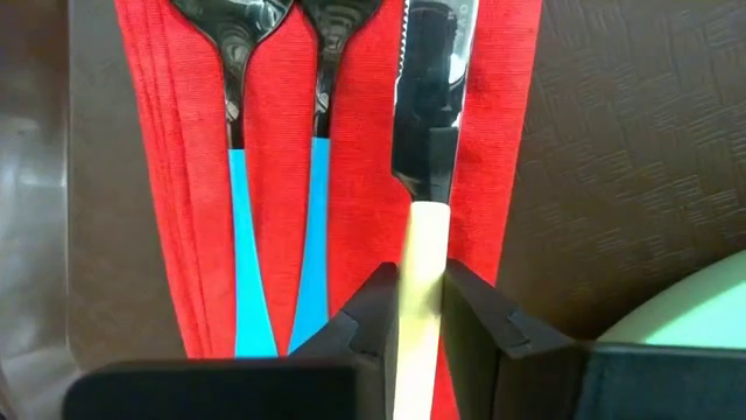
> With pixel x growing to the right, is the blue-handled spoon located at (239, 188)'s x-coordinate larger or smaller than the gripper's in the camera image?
Smaller.
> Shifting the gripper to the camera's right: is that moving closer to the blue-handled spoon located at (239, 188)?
No.
